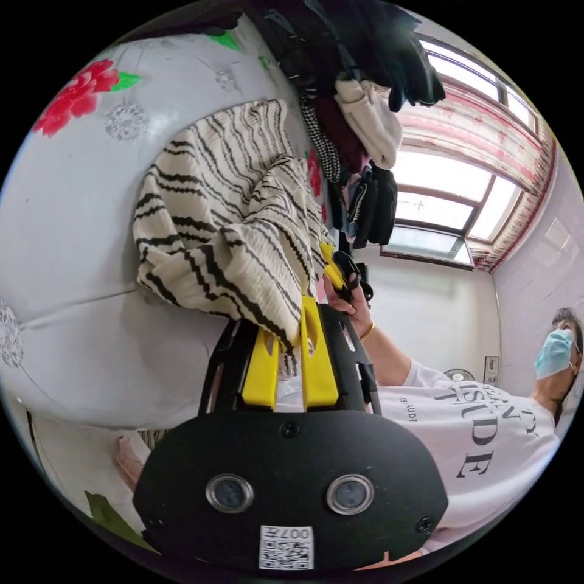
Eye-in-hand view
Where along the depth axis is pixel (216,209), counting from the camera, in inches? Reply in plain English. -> Looking through the camera, pixel (216,209) is about 5 inches away.
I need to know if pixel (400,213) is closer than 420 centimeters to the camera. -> Yes
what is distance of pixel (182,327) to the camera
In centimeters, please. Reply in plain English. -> The z-distance from the camera to pixel (182,327) is 11 centimeters.
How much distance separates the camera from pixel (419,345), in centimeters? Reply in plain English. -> From the viewpoint of this photo, pixel (419,345) is 159 centimeters away.
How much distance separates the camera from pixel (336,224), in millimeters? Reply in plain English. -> The distance from the camera to pixel (336,224) is 687 millimeters.
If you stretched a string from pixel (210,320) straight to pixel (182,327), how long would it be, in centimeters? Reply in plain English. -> The segment joining pixel (210,320) and pixel (182,327) has a length of 3 centimeters.
